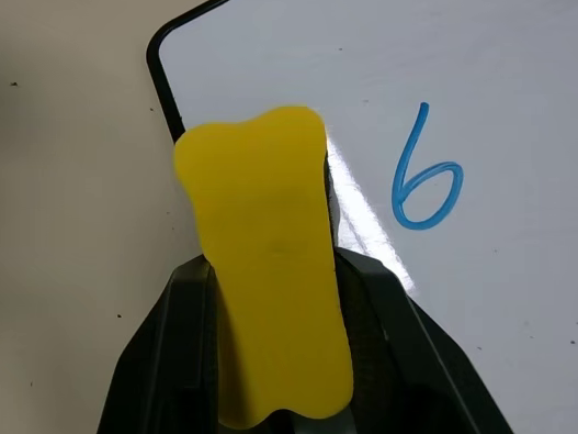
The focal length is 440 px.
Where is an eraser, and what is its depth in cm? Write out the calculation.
Pixel: (270, 263)
Endpoints: (246, 121), (285, 409)
Apparent span = √((285 - 246)² + (409 - 121)²) = 291 px
Actual span ≈ 6.0 cm
Depth = focal length × actual span / apparent span = 440 × 6.0 / 291 = 9.1 cm
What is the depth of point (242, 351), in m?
0.09
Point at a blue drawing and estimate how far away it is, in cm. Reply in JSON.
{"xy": [427, 174], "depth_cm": 10.9}
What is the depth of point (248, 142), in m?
0.09
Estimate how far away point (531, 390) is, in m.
0.09
